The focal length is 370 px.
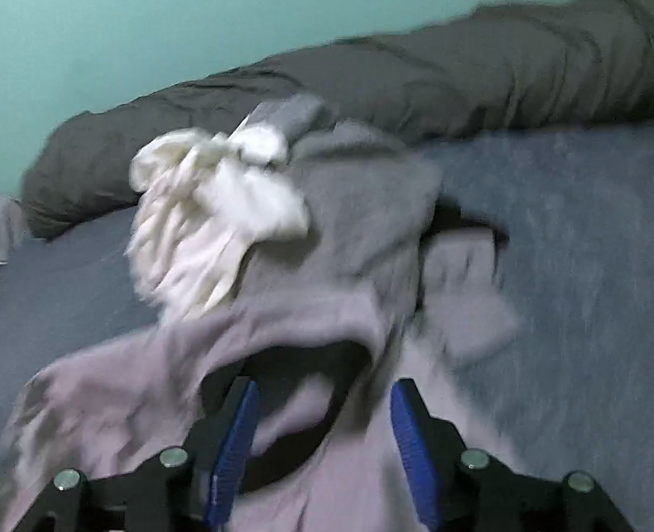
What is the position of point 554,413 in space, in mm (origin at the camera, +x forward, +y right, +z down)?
(237, 184, 115)

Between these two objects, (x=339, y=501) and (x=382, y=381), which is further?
(x=382, y=381)

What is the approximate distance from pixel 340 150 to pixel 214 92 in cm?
52.0

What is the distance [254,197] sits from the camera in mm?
295

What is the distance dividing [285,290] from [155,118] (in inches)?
25.76

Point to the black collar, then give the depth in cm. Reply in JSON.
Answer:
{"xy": [300, 363], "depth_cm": 24.9}

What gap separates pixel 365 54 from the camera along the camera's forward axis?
64.7cm

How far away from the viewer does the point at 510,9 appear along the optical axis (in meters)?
0.584

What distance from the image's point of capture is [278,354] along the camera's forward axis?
0.255 metres

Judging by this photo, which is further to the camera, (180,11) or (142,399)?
(180,11)

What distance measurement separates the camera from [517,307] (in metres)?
0.327

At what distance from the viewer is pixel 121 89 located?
87.9 centimetres

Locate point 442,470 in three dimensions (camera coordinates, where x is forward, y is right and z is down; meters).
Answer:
(0.073, 0.027, 0.047)

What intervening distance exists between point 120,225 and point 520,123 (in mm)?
820

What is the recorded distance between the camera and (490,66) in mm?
530

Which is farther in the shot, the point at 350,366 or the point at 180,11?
the point at 180,11

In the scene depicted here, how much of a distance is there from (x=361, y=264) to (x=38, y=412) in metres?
0.337

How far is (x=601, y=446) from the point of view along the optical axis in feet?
0.654
